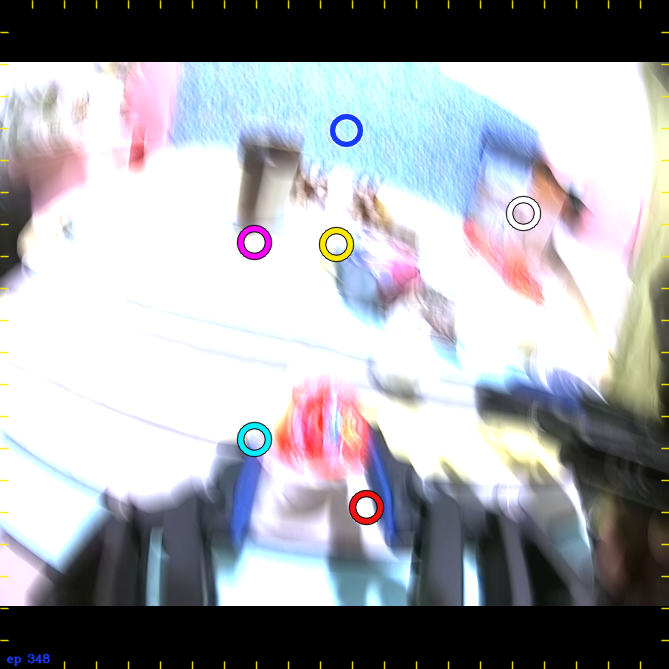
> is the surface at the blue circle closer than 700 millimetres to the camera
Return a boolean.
false
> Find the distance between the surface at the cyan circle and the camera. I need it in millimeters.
about 96 millimetres
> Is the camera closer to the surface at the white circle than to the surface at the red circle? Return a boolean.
false
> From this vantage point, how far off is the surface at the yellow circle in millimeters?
about 304 millimetres
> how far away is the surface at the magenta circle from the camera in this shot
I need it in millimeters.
about 341 millimetres
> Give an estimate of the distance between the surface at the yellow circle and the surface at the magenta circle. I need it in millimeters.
about 107 millimetres
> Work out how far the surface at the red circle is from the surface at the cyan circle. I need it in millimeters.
about 78 millimetres
